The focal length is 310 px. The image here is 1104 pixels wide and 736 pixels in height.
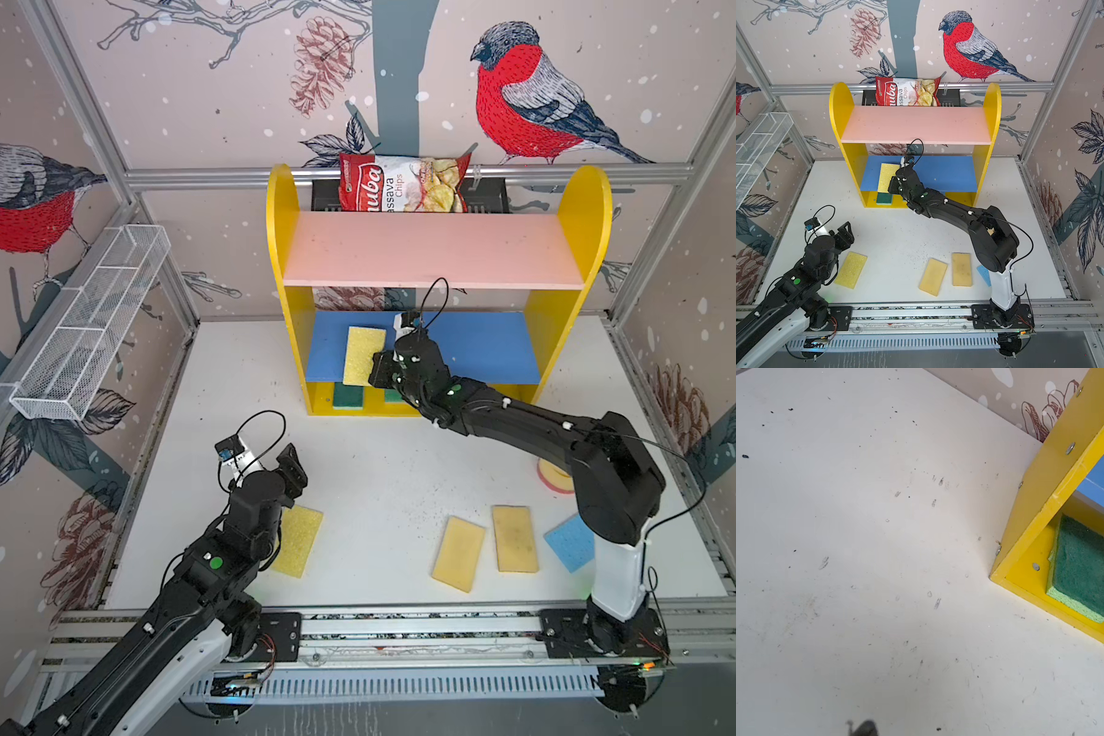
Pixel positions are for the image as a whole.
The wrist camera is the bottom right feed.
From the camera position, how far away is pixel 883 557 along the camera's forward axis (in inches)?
11.89

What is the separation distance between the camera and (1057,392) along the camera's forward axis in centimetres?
49.3

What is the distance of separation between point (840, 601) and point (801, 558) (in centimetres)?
4.7

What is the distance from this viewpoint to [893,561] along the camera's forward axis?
302mm

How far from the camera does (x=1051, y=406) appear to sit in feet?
1.671

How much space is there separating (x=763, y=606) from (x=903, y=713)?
0.400 feet

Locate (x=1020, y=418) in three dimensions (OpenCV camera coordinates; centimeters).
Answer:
(18.1, -22.6, 54.4)

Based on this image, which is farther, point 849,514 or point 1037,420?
point 1037,420

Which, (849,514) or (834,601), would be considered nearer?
(834,601)

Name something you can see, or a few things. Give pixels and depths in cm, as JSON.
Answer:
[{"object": "table", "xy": [739, 594], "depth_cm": 25.6}]

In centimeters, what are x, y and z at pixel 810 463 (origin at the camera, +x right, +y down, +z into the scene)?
(-10.2, -8.2, 34.5)

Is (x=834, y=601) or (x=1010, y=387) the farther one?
(x=1010, y=387)

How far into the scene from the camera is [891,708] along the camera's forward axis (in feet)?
0.764

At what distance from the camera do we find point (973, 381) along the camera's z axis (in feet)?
1.771

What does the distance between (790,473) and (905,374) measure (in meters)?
0.267

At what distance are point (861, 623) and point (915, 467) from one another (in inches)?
7.65

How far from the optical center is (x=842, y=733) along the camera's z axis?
220mm

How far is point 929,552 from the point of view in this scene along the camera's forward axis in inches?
12.56
